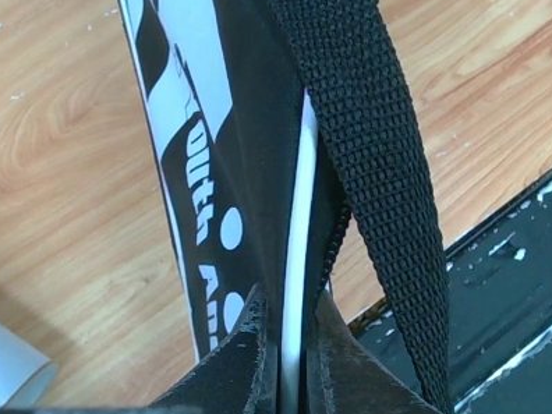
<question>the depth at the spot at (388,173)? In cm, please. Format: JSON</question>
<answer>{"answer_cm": 10.8}</answer>
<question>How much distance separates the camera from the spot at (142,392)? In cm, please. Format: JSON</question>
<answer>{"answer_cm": 30.5}</answer>
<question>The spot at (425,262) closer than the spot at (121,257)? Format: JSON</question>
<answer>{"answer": true}</answer>
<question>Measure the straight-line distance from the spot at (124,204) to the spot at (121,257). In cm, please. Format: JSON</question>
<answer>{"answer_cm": 2.8}</answer>
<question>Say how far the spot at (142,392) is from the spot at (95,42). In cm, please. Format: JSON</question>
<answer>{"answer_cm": 18.5}</answer>
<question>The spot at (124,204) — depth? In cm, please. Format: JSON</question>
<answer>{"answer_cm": 31.7}</answer>
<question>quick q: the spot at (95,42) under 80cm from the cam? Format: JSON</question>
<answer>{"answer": true}</answer>
